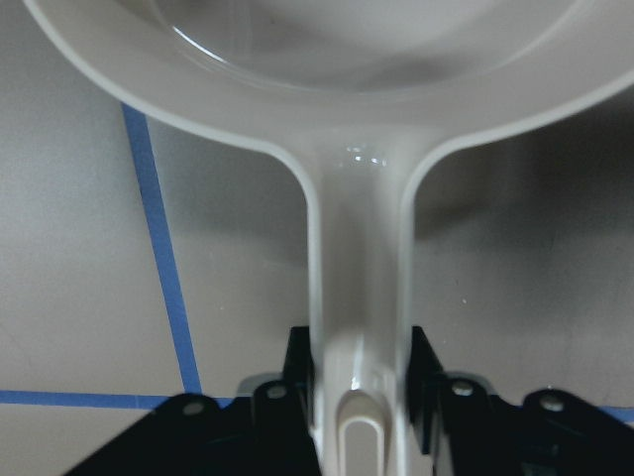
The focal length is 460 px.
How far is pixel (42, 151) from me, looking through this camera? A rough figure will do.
approx. 21 centimeters
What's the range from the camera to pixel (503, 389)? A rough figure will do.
approx. 23 centimeters
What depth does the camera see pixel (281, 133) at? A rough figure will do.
approx. 15 centimeters
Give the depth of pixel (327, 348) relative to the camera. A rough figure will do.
approx. 16 centimeters
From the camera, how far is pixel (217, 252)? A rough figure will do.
approx. 22 centimeters
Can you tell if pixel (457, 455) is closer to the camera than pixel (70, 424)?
yes
